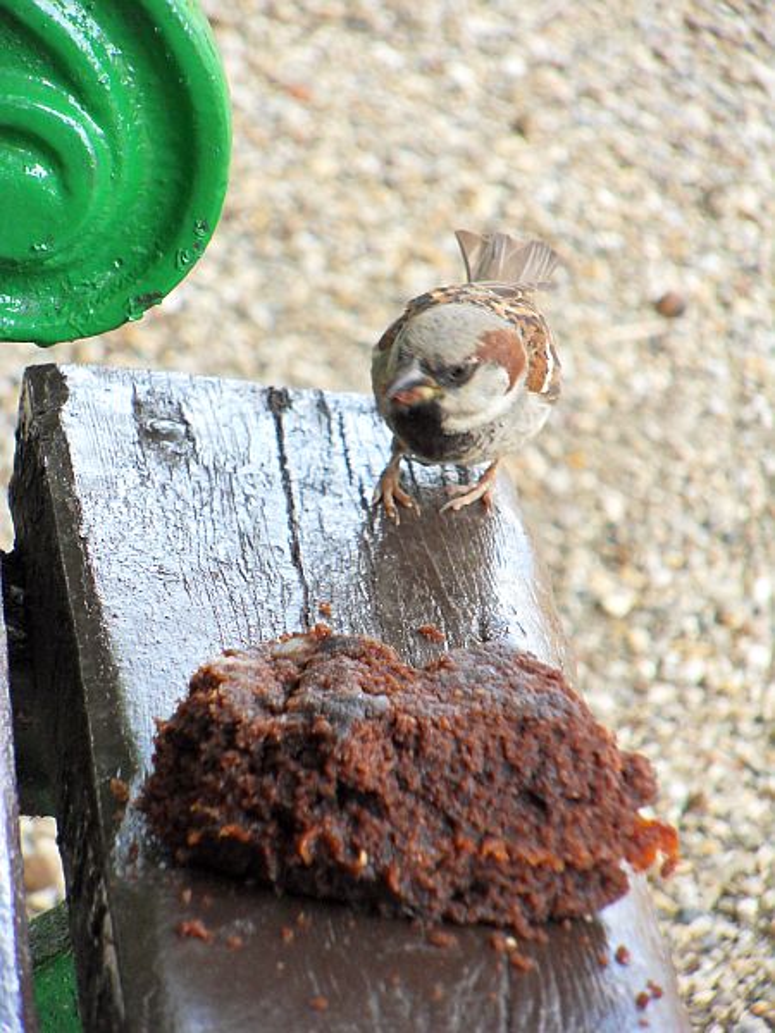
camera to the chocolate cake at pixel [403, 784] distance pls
37.4 centimeters
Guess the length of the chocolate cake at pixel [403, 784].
9.3 centimeters
